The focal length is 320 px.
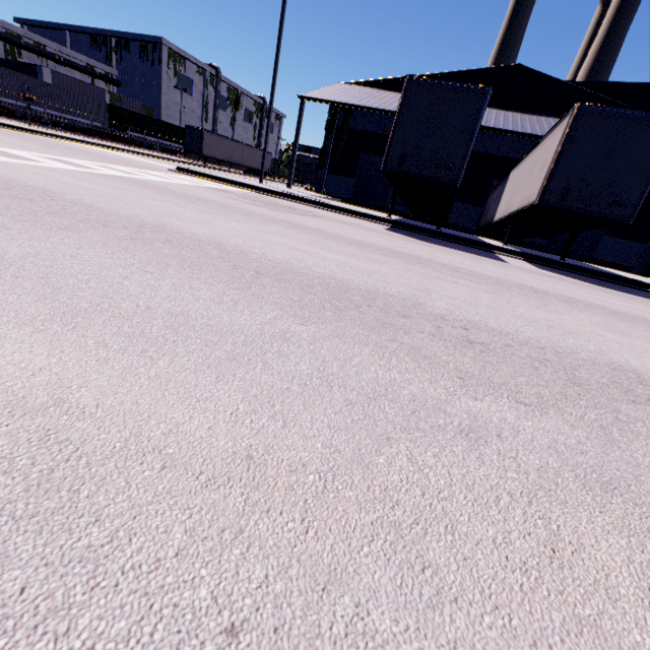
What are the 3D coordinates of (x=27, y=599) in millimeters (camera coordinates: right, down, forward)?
(-582, 538, 637)

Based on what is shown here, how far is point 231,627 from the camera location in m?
0.67

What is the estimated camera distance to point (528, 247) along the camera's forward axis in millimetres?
23797

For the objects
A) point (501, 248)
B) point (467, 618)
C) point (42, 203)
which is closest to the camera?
point (467, 618)

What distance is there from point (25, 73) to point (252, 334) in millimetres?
60999

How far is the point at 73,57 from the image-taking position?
47.4m

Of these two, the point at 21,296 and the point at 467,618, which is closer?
the point at 467,618

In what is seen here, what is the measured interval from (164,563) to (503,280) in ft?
21.7

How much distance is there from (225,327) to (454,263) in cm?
609

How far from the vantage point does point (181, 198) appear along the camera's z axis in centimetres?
689

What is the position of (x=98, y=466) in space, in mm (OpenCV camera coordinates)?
(-645, 403, 923)

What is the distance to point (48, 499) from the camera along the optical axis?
81 centimetres

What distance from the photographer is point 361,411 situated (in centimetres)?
143

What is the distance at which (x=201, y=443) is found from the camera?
3.54ft

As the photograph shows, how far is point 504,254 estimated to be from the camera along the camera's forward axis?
472 inches

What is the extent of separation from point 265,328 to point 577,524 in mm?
1643

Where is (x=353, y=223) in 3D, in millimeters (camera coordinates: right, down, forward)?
(940, -3282, 10555)

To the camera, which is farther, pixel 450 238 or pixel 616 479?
pixel 450 238

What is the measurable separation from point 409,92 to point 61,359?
40.4 feet

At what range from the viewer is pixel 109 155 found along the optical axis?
16.2m

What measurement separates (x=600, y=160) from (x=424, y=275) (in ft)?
29.4

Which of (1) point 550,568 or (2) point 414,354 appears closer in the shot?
(1) point 550,568

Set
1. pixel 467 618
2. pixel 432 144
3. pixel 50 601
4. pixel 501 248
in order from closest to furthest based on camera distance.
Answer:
pixel 50 601
pixel 467 618
pixel 432 144
pixel 501 248
